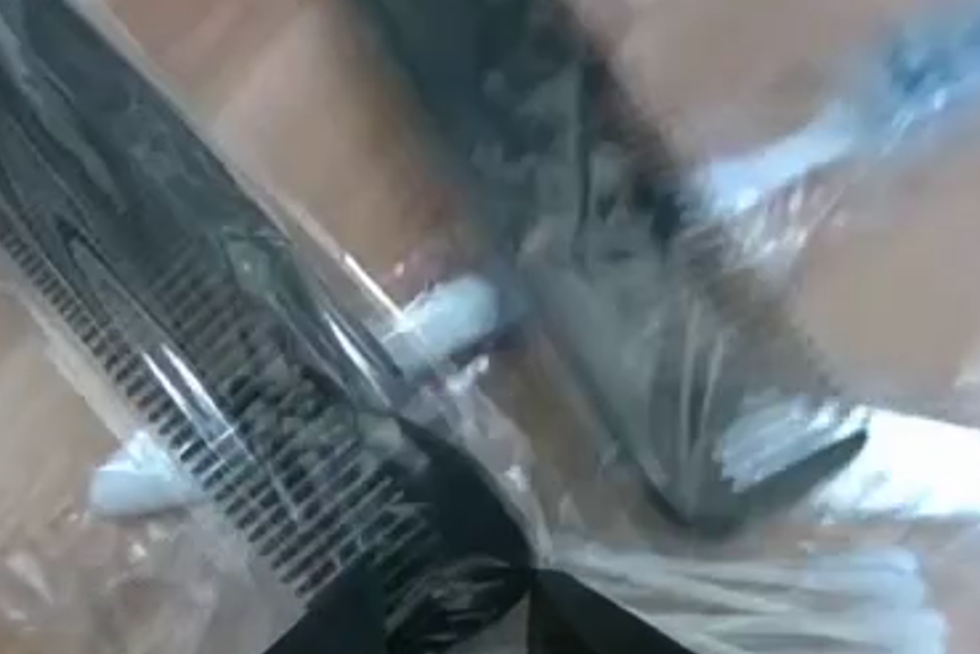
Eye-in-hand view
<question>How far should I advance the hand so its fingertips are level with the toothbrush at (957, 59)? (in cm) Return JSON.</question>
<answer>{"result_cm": 5.0}</answer>
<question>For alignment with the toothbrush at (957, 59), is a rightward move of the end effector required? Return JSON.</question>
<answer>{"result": true}</answer>
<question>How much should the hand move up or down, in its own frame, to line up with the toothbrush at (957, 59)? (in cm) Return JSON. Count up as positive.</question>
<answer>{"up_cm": 6.8}</answer>
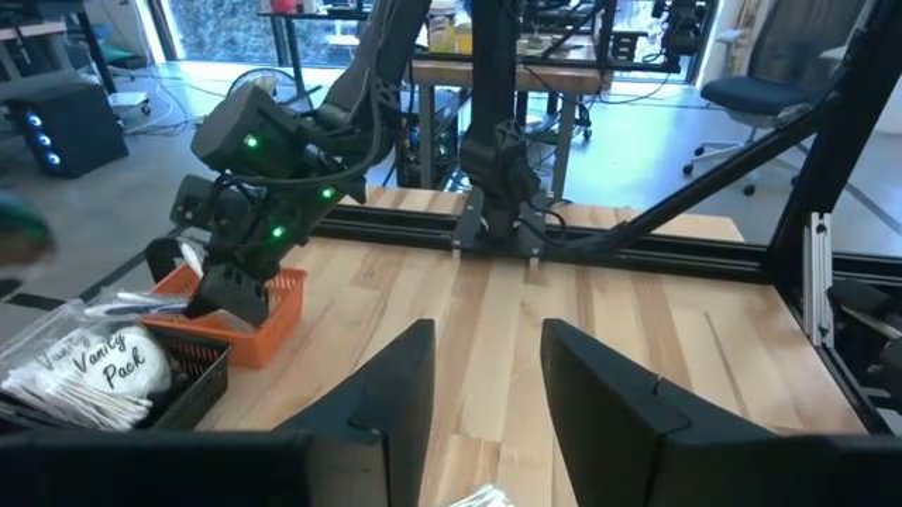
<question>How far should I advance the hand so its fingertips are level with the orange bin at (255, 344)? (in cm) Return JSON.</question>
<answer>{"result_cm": 28.9}</answer>
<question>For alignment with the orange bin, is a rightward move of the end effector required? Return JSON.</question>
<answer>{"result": false}</answer>
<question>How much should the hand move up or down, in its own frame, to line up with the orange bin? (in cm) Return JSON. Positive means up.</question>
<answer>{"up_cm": -17.4}</answer>
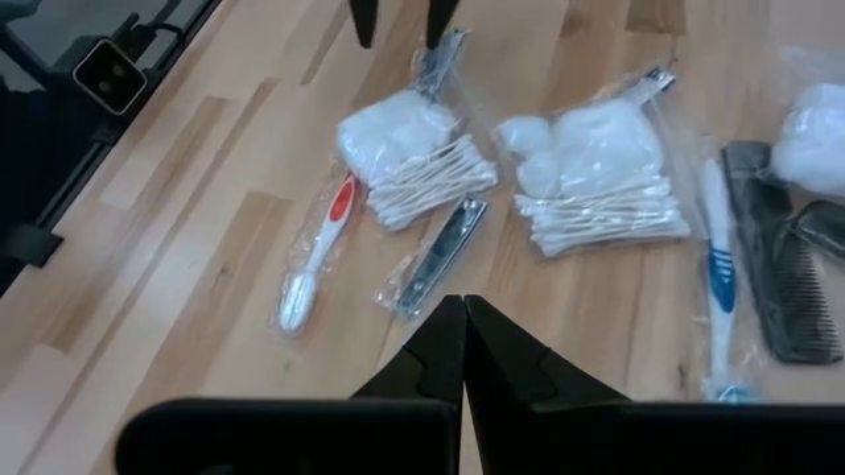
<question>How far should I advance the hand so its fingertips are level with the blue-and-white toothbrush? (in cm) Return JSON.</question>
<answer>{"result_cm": 6.4}</answer>
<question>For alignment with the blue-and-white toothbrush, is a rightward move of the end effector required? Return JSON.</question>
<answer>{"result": true}</answer>
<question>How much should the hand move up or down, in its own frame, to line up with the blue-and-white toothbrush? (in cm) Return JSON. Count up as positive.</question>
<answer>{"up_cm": -7.9}</answer>
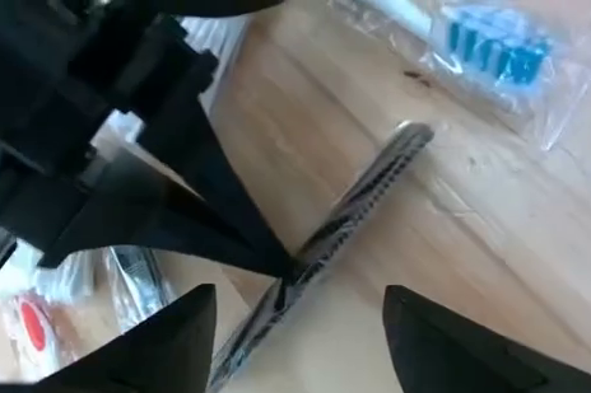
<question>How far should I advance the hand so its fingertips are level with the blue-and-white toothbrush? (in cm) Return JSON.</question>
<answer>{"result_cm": 4.3}</answer>
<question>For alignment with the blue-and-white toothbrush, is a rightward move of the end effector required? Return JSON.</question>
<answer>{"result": true}</answer>
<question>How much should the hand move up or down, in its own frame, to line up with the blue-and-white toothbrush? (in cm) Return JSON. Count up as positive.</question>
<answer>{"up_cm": 6.6}</answer>
